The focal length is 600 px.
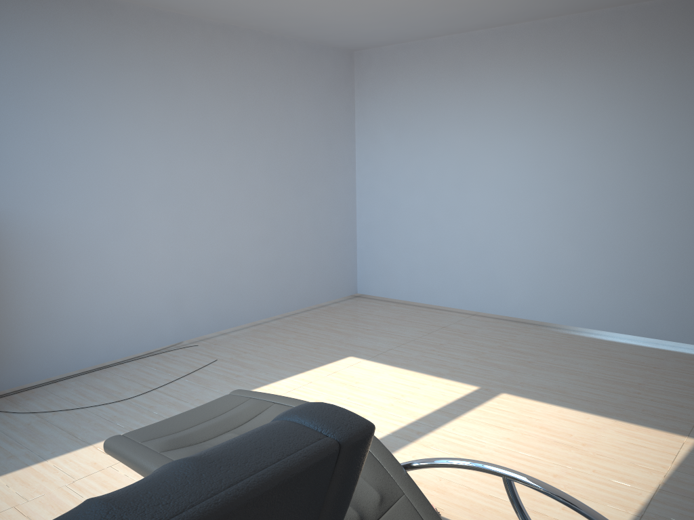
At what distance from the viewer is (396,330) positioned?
19.5 feet

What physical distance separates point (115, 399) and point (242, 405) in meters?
2.33

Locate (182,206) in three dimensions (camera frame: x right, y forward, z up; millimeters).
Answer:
(-1474, 5391, 477)

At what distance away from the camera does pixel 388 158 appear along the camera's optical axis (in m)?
6.93

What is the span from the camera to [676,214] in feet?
16.8

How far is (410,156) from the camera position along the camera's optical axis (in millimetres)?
6738

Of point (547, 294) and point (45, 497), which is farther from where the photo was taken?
point (547, 294)

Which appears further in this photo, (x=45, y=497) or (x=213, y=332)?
(x=213, y=332)

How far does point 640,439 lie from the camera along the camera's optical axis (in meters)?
3.52

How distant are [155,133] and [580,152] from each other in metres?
3.82

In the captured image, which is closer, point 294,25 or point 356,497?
point 356,497

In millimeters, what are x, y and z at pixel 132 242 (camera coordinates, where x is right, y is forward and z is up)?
(-1798, 5039, 151)

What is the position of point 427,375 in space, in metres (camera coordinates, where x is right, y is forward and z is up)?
(0.62, 4.64, -0.89)

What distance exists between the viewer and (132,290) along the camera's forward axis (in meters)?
5.08

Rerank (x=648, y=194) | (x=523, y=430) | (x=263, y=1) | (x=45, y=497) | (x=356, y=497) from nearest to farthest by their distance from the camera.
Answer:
1. (x=356, y=497)
2. (x=45, y=497)
3. (x=523, y=430)
4. (x=263, y=1)
5. (x=648, y=194)

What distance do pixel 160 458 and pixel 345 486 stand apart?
1.19 meters

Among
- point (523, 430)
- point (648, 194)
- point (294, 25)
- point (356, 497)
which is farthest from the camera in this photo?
point (294, 25)

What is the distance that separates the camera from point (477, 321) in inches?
245

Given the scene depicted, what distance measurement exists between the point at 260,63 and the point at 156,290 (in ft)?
8.07

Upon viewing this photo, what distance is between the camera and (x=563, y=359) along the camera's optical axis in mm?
4952

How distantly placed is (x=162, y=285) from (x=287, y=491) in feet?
15.8

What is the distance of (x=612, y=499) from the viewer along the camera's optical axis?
9.48 feet

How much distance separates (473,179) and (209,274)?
287 cm
